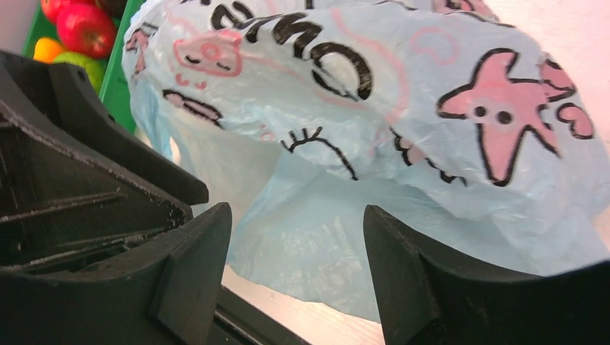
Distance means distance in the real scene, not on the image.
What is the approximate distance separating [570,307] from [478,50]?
11.0 centimetres

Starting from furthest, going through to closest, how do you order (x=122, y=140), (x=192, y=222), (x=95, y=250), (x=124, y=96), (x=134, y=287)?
(x=124, y=96) > (x=122, y=140) > (x=95, y=250) > (x=192, y=222) > (x=134, y=287)

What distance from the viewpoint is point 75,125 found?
18.9 centimetres

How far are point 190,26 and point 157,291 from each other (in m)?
0.14

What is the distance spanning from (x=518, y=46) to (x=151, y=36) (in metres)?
0.18

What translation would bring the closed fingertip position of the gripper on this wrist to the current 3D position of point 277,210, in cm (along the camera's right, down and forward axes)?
(-2.2, 2.0, 15.8)

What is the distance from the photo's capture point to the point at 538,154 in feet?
0.37

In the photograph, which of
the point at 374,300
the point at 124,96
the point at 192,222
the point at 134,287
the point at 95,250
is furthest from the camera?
the point at 124,96

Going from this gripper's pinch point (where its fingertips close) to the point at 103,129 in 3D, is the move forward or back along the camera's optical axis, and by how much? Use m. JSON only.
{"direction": "forward", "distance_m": 0.042}

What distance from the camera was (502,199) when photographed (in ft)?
0.39

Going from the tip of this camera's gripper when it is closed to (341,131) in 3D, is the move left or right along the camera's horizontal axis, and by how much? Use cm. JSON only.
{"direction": "right", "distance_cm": 2.2}

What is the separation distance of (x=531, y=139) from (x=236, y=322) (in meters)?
0.30

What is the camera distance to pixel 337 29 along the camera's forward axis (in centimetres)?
12.6

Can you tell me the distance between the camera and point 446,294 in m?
0.07

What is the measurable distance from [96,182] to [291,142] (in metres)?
0.10

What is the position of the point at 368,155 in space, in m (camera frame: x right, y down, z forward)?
(0.032, -0.008, 0.153)

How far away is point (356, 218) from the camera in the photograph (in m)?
0.28

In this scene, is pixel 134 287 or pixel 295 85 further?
pixel 295 85

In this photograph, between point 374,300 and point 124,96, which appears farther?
point 124,96

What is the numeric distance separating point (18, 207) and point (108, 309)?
127 mm

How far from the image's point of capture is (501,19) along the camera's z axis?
0.887 feet

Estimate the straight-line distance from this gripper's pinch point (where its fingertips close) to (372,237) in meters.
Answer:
0.04

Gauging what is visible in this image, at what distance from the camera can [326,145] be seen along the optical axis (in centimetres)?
15.6

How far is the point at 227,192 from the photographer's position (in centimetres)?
32.9

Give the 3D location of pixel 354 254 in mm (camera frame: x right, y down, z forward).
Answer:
(44, 71, 269)

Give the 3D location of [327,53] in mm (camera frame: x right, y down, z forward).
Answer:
(10, -48, 125)

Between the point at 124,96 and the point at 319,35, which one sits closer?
the point at 319,35
